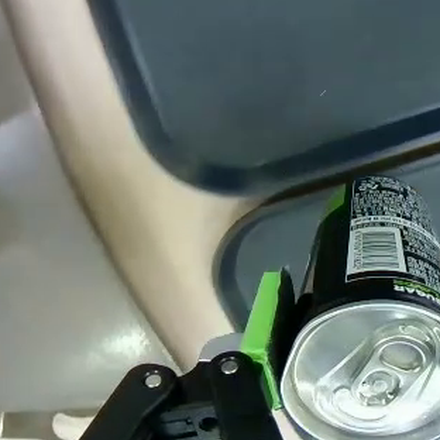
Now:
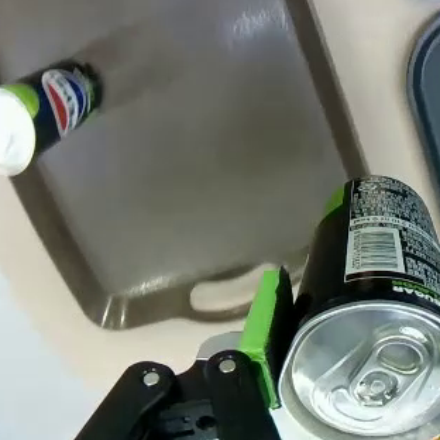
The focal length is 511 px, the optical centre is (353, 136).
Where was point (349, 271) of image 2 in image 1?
on the gripper
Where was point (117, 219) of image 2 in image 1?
out of view
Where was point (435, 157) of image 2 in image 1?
hidden
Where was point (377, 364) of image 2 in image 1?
moved
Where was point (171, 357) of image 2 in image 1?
out of view
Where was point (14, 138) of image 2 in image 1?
out of view
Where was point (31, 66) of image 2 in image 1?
out of view
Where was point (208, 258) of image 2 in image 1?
[60, 398]
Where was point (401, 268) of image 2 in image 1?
on the gripper
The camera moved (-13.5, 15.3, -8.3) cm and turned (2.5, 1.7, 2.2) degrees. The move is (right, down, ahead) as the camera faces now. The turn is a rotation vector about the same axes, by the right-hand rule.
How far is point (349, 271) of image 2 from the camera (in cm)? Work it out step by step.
Same point in image 1: it moves with the camera, so can't triangulate
Depth ~ 13.6 cm
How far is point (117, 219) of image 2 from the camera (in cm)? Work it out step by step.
Same point in image 1: out of view, so can't triangulate
Depth ~ 40.5 cm
